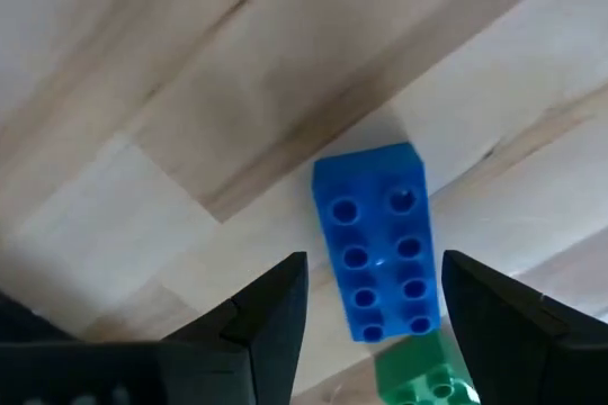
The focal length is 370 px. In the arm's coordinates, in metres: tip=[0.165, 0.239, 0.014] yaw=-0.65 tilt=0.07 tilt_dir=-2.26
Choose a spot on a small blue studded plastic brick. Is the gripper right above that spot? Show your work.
Small blue studded plastic brick: at (368, 183)
Going straight down, the gripper lands at: (380, 263)
Offset right in the picture ≈ -0.004 m
Offset up in the picture ≈ 0.026 m
Picture right, in the arm's axes = (cos(yaw), sin(yaw)) = (cos(-0.65), sin(-0.65)) = (0.796, -0.605)
Picture up, in the arm's axes = (-sin(yaw), cos(yaw)) = (0.605, 0.796)
Move = offset right · picture right + offset up · picture up = -0.004 · (0.796, -0.605) + 0.026 · (0.605, 0.796) = (0.013, 0.023) m
Target = tip + move = (0.165, 0.239) + (0.013, 0.023) = (0.178, 0.262) m
Length of the move = √(0.013² + 0.023²) = 0.026 m
Lined up (within 0.02 m)? 0.026 ≥ 0.02, so no
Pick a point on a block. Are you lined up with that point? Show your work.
Block: at (421, 370)
Going straight down, the gripper lands at: (380, 263)
Offset right in the picture ≈ 0.019 m
Offset up in the picture ≈ -0.057 m
Picture right, in the arm's axes = (cos(yaw), sin(yaw)) = (cos(-0.65), sin(-0.65)) = (0.796, -0.605)
Picture up, in the arm's axes = (-sin(yaw), cos(yaw)) = (0.605, 0.796)
Move = offset right · picture right + offset up · picture up = 0.019 · (0.796, -0.605) + (-0.057) · (0.605, 0.796) = (-0.019, -0.057) m
Target = tip + move = (0.165, 0.239) + (-0.019, -0.057) = (0.146, 0.182) m
Length of the move = √((-0.019)² + (-0.057)²) = 0.060 m
Lined up (within 0.02 m)? 0.060 ≥ 0.02, so no
